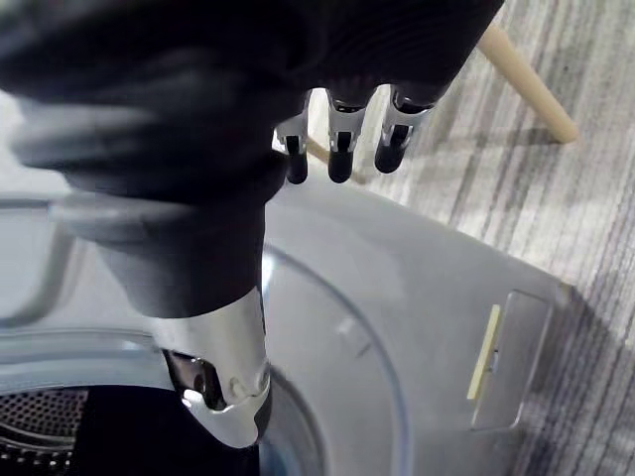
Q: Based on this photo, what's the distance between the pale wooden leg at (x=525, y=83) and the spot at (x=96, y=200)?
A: 48.2 cm.
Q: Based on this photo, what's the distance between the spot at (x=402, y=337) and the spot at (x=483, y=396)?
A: 16.3 cm.
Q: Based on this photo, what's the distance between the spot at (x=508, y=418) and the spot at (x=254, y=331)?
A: 42.5 cm.
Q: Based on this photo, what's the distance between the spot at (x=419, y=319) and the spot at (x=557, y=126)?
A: 34.6 cm.
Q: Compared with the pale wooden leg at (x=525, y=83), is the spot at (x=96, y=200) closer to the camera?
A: Yes.
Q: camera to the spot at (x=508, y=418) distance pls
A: 35.8 cm.
